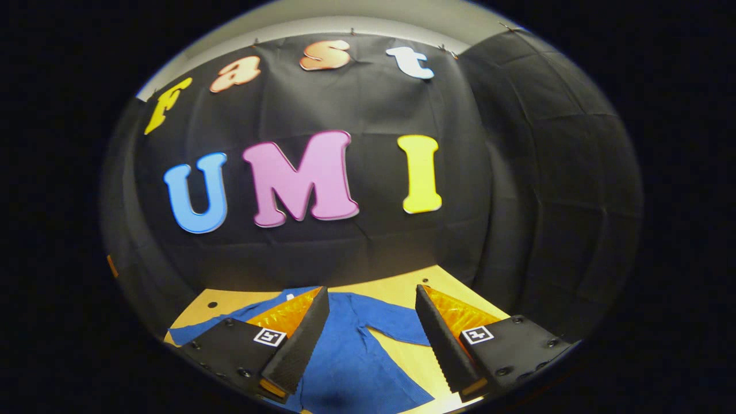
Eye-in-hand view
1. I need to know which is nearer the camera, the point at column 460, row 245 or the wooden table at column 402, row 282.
the wooden table at column 402, row 282
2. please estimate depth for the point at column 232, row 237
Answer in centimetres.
54.0 cm
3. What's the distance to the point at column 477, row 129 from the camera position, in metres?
0.681 m
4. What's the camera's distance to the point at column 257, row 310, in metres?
0.453 m
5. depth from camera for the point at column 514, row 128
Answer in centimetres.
55.2 cm
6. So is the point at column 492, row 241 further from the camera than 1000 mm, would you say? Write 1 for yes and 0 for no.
0
